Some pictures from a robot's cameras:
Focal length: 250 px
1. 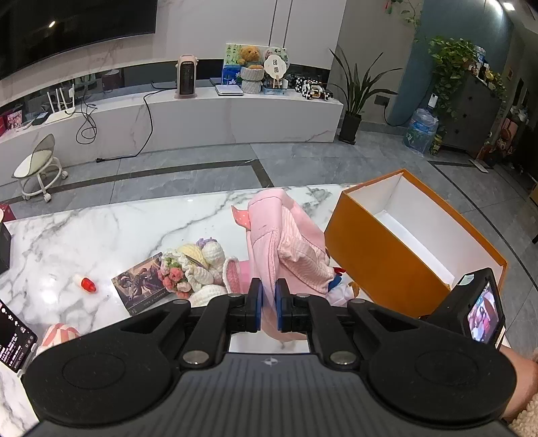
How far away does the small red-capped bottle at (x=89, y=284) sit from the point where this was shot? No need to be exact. The depth at the small red-capped bottle at (x=89, y=284) is 285 millimeters.
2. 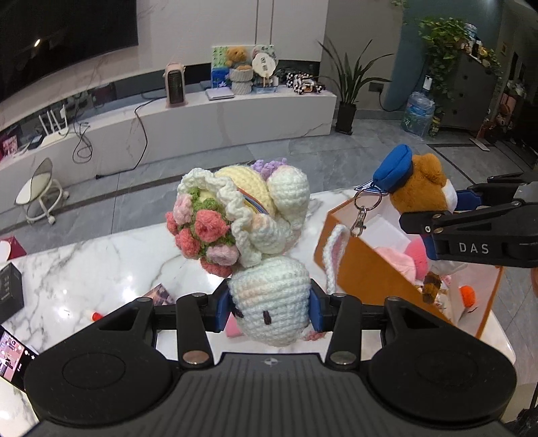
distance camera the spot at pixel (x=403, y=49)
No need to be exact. The estimated depth of the spot at pixel (x=403, y=49) from the camera is 1549 millimeters.
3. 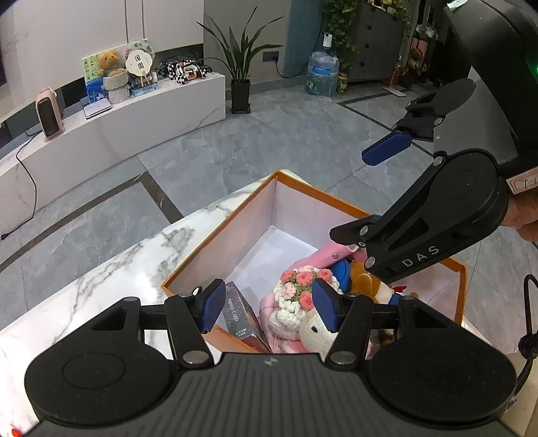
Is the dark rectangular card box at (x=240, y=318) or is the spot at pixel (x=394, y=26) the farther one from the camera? Of the dark rectangular card box at (x=240, y=318) and the spot at pixel (x=394, y=26), the one farther from the camera is the spot at pixel (x=394, y=26).
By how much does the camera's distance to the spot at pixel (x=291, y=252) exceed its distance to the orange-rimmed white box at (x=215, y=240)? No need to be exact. Taking the orange-rimmed white box at (x=215, y=240) as the reference, the spot at pixel (x=291, y=252) is farther away by 122 millimeters.
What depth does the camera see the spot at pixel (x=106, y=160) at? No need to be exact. Measured from the camera, the spot at pixel (x=106, y=160) is 1085 millimeters away.
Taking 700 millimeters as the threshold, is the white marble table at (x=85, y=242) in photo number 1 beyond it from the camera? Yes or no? no
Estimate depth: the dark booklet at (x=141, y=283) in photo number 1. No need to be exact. In camera coordinates, the dark booklet at (x=141, y=283) in photo number 1 has a depth of 298 millimeters.
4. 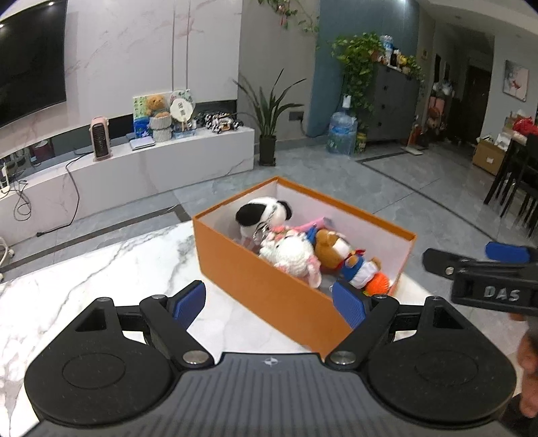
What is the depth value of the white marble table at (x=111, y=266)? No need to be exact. From the lens, the white marble table at (x=111, y=266) is about 416 millimeters away.
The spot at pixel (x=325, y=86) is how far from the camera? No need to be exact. The depth at the spot at pixel (x=325, y=86) is 2105 millimeters.
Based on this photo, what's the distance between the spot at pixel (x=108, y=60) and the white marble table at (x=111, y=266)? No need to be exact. As the crow flies, the spot at pixel (x=108, y=60) to the white marble table at (x=111, y=266) is 1382 millimeters.
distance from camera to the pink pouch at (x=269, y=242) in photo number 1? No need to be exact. The distance between the lens and the pink pouch at (x=269, y=242) in photo number 1 is 158 millimeters.
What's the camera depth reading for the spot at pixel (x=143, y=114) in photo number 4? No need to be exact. Seen from the camera, the spot at pixel (x=143, y=114) in photo number 4 lies at a depth of 1326 millimeters.
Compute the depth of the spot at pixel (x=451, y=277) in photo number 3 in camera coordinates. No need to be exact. The depth of the spot at pixel (x=451, y=277) in photo number 3 is 264 millimeters.
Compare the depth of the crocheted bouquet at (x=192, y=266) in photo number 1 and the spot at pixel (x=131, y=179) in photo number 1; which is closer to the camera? Of the crocheted bouquet at (x=192, y=266) in photo number 1 and the spot at pixel (x=131, y=179) in photo number 1, the lower depth value goes to the crocheted bouquet at (x=192, y=266) in photo number 1.
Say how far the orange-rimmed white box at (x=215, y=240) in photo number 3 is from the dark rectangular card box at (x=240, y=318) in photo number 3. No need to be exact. In the real scene, the orange-rimmed white box at (x=215, y=240) in photo number 3 and the dark rectangular card box at (x=240, y=318) in photo number 3 are separated by 84 millimeters, point to point.
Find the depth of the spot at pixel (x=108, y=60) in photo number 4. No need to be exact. The estimated depth of the spot at pixel (x=108, y=60) in photo number 4 from the camera is 1012 millimeters.
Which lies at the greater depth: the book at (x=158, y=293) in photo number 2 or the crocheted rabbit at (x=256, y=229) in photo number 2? From the camera's viewpoint, the farther of the book at (x=158, y=293) in photo number 2 and the crocheted rabbit at (x=256, y=229) in photo number 2 is the book.
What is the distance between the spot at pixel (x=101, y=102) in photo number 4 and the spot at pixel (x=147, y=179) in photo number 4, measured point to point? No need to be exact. In the real scene, the spot at pixel (x=101, y=102) in photo number 4 and the spot at pixel (x=147, y=179) in photo number 4 are separated by 605 millimeters, point to point.
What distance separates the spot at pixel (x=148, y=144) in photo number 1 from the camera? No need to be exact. The camera's distance to the spot at pixel (x=148, y=144) in photo number 1 comes out to 1266 millimeters.
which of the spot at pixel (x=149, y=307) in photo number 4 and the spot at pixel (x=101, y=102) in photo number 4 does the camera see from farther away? Ranking the spot at pixel (x=149, y=307) in photo number 4 and the spot at pixel (x=101, y=102) in photo number 4 by depth, the farther comes out as the spot at pixel (x=101, y=102) in photo number 4.
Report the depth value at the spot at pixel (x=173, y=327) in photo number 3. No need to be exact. The range from the camera to the spot at pixel (x=173, y=327) in photo number 3 is 75 millimeters.
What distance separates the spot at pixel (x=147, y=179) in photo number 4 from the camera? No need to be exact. The camera sees the spot at pixel (x=147, y=179) in photo number 4 at a depth of 1363 millimeters.
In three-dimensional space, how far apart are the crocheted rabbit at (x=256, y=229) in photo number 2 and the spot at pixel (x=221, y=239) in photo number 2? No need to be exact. The direct distance between the crocheted rabbit at (x=256, y=229) in photo number 2 and the spot at pixel (x=221, y=239) in photo number 2 works out to 17 millimeters.
